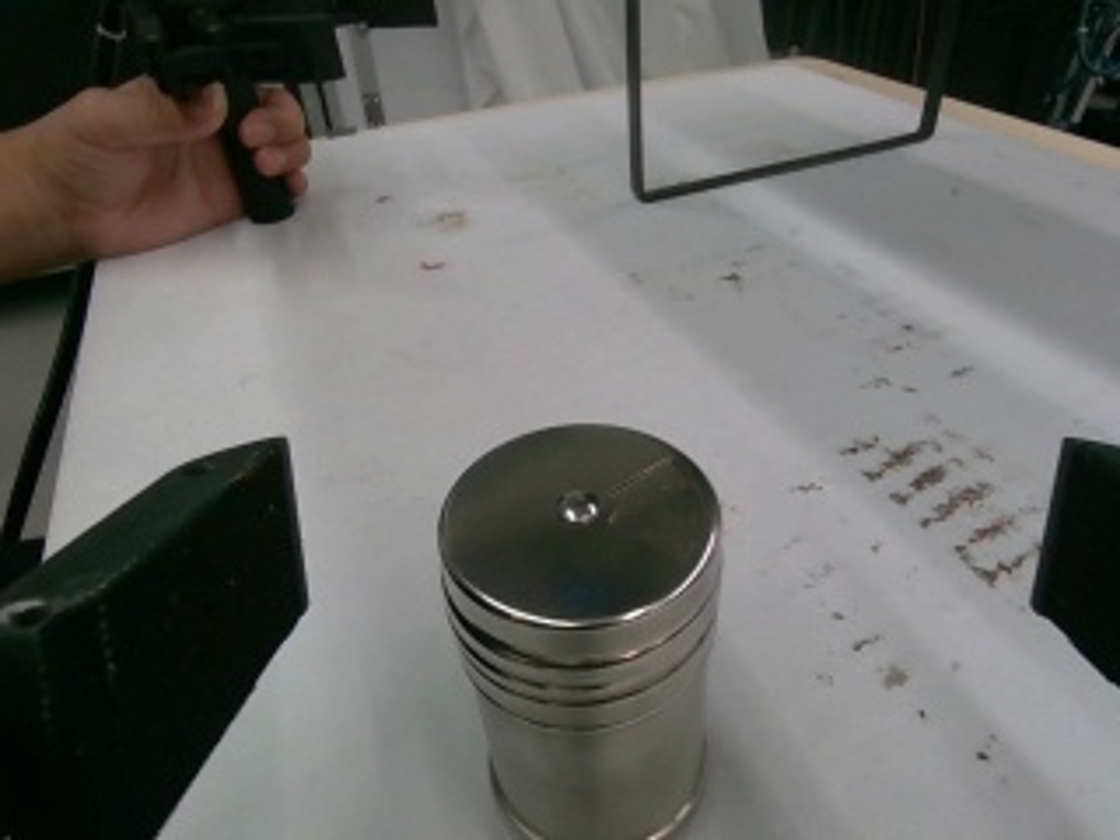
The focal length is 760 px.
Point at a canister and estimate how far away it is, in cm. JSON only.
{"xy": [579, 628], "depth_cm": 9.4}
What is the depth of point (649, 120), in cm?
51.6
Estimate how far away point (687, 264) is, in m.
0.342
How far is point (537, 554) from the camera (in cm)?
10.3
